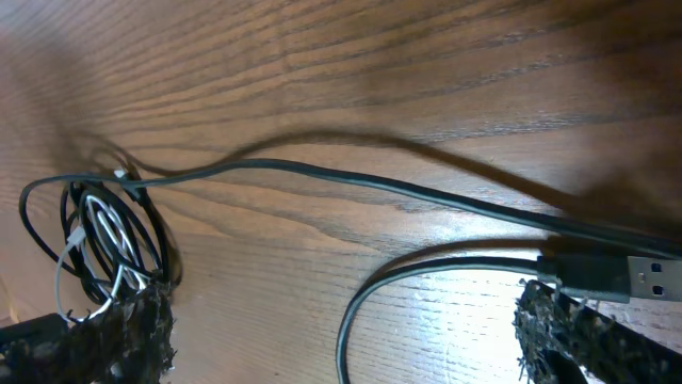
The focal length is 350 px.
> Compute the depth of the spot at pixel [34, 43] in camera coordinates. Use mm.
289 mm
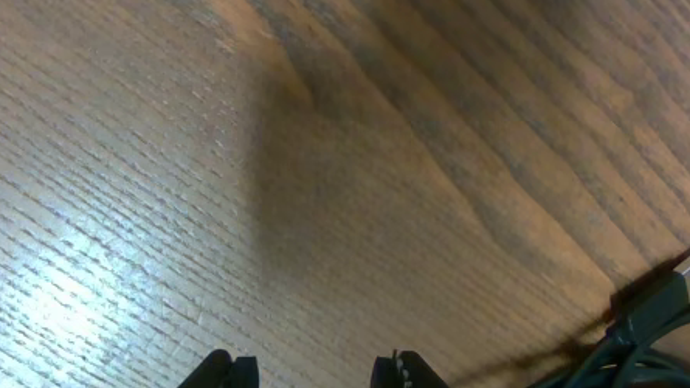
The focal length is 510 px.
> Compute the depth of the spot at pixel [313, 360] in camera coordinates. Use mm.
173 mm
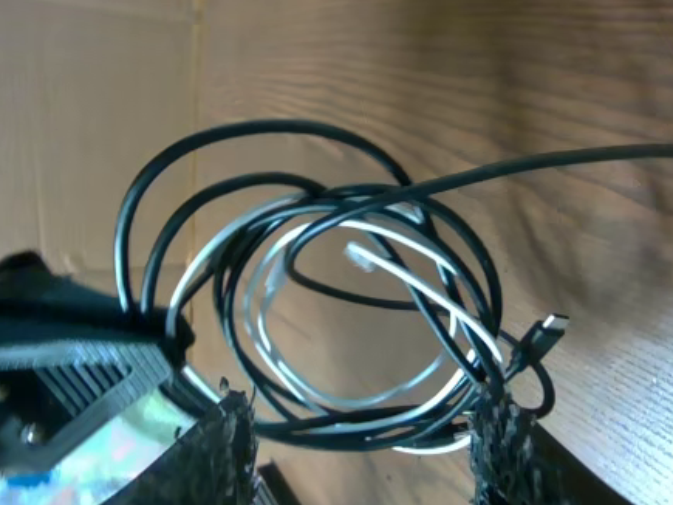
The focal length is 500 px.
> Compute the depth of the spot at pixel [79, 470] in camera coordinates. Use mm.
896 mm
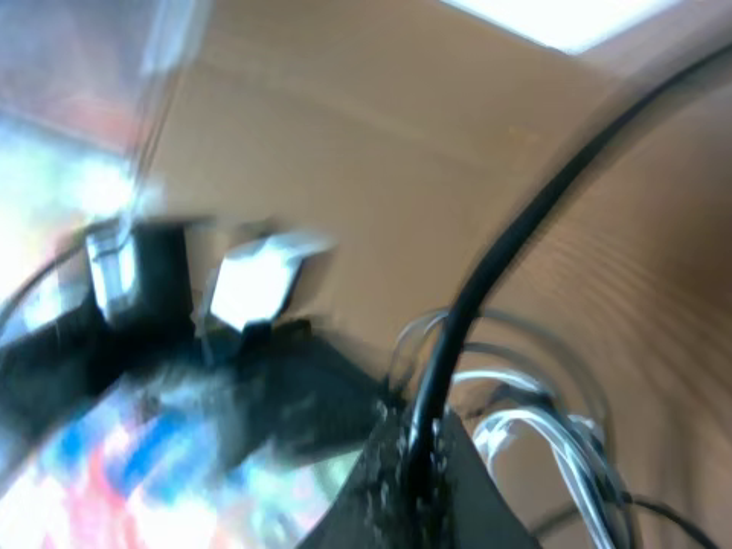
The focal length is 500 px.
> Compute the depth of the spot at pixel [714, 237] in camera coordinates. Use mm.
300 mm
